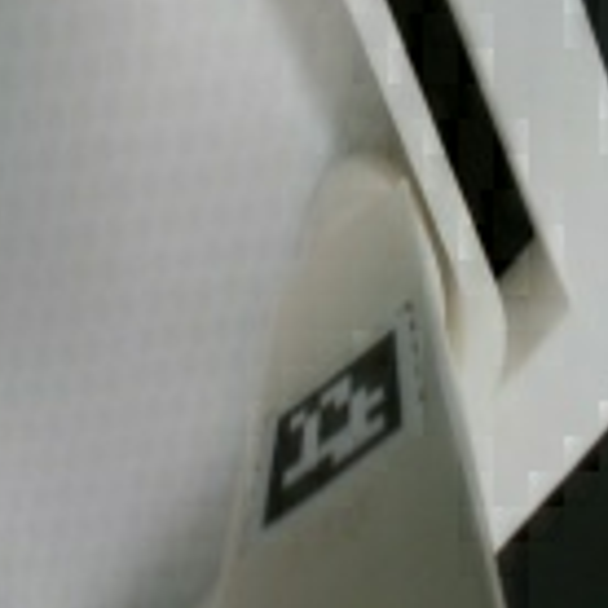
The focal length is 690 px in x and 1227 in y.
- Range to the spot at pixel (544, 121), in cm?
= 14.8
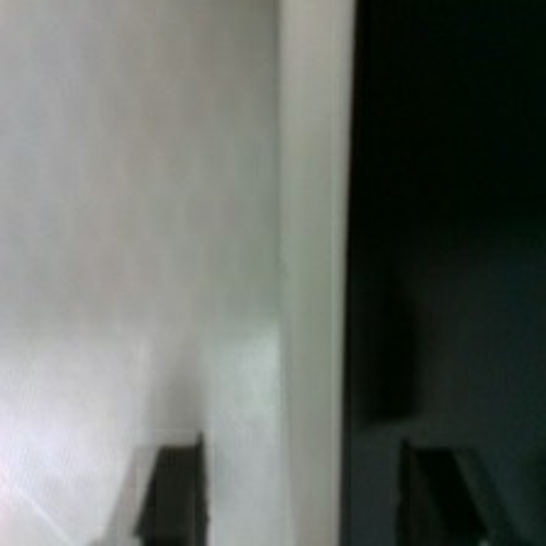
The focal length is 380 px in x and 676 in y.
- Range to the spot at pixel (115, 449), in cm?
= 8.7
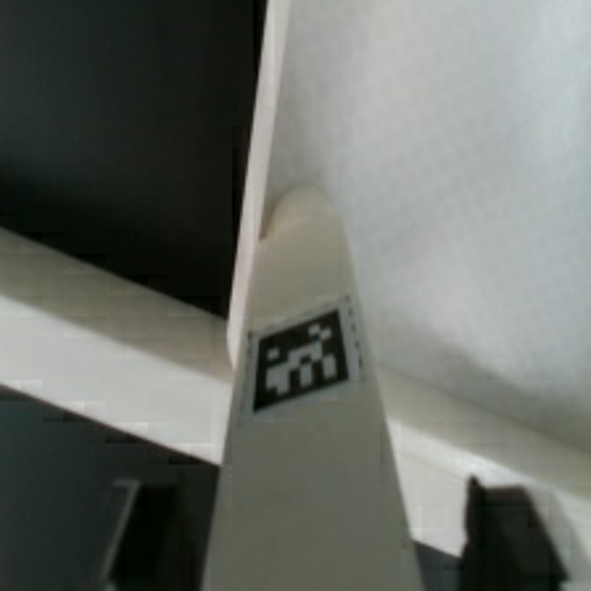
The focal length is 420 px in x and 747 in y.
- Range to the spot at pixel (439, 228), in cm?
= 17.1
